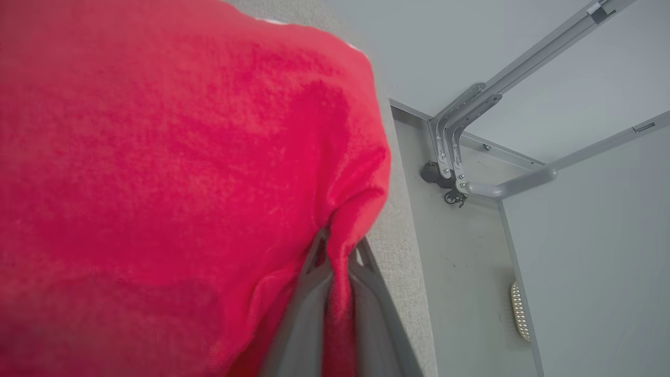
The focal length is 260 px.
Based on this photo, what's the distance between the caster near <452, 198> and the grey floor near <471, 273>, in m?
0.218m.

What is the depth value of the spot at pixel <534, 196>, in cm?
66.3cm.

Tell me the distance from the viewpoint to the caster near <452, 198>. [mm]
768mm.

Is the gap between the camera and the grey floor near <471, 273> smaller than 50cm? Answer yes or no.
No.

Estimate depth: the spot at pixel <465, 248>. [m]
0.727m.

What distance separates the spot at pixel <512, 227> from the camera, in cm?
68.5cm.

